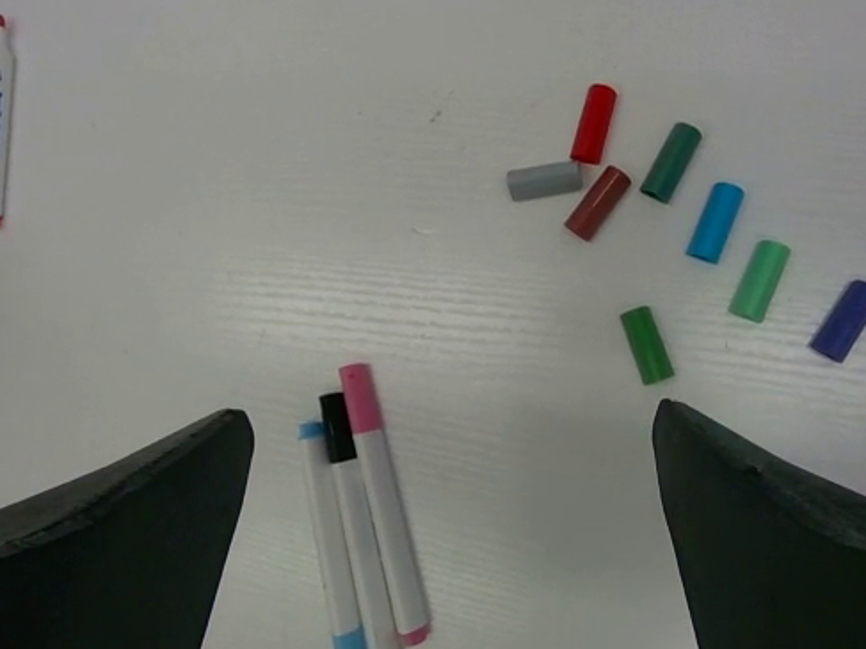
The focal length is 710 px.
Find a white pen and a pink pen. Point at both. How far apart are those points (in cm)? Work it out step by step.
White pen: at (377, 623), depth ≈ 29.9 cm
Pink pen: at (402, 573), depth ≈ 29.8 cm
Offset in the image plane ≈ 2.4 cm
Depth offset = 29.9 - 29.8 = 0.1 cm
Total distance = √(offset in the image plane² + depth offset²) = √(2.4² + 0.1²) = 2.4 cm
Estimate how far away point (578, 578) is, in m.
0.28
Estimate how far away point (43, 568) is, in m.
0.08
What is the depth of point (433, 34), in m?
0.31
